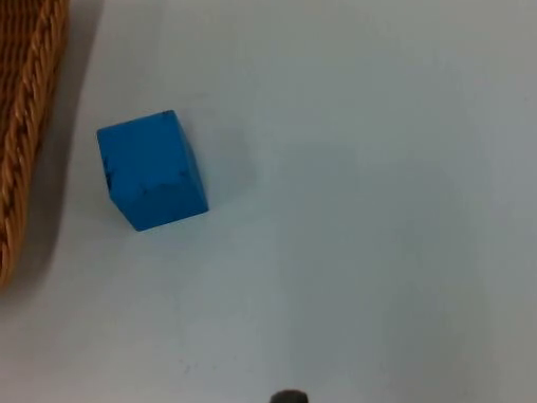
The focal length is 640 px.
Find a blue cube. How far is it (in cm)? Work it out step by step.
Position in the image: (153, 182)
Endpoints: (136, 120), (165, 224)
Size in pixels = sqrt((165 - 136)^2 + (224 - 120)^2) = 108 px
Physical size ≈ 6.8 cm
Distance from the camera = focal length * physical size / size in pixels = 640 * 6.8 / 108 = 40.3 cm
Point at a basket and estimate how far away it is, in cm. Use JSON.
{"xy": [22, 76], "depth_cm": 39.9}
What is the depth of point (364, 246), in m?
0.417
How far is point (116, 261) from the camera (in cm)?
41.9
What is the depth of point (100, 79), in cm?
47.4
